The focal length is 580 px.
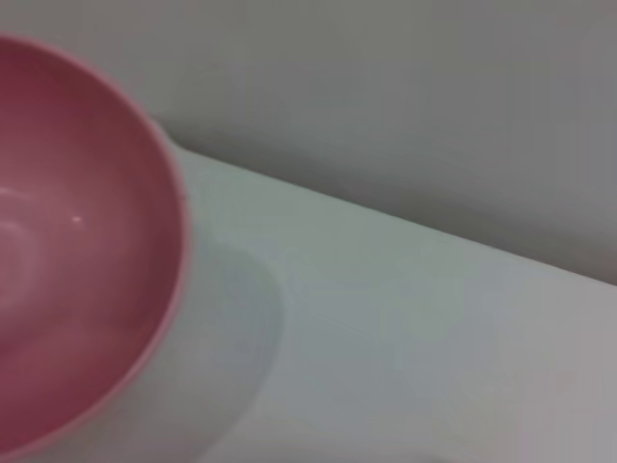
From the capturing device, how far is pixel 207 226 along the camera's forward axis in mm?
389

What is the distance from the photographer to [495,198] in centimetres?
37.7

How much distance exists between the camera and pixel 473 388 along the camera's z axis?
308 millimetres

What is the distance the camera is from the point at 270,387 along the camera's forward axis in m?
0.305

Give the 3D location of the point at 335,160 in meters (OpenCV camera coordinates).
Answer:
(0.015, -0.051, 0.408)

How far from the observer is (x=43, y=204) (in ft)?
0.976

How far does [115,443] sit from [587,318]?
265 mm

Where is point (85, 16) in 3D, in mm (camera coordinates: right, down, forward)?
(-158, -149, 406)

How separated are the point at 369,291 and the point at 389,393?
67mm

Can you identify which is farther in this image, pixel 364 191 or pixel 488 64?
pixel 364 191

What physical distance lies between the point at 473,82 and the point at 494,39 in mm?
27

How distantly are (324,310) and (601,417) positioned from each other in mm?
153

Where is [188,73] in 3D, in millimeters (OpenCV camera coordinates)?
(-88, -110, 406)

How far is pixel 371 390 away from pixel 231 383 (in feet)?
0.240

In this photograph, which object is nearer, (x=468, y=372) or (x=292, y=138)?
(x=468, y=372)

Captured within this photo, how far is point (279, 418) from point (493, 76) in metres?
0.213

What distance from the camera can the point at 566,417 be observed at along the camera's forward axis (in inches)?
11.69

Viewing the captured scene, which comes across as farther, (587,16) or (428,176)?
(428,176)

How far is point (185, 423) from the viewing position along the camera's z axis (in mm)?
291

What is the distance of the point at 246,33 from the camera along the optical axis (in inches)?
14.33

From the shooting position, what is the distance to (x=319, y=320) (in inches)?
13.22
